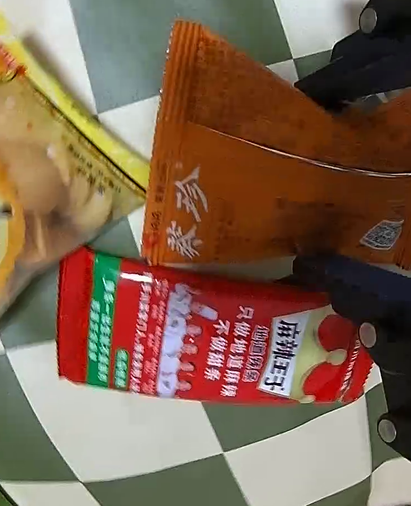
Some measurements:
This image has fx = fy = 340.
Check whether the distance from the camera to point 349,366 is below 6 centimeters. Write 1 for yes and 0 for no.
0

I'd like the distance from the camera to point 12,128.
Roughly 8.6 centimeters

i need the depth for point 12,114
Roughly 8.5 centimeters

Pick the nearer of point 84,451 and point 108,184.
Point 108,184

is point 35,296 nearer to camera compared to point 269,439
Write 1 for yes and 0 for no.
1

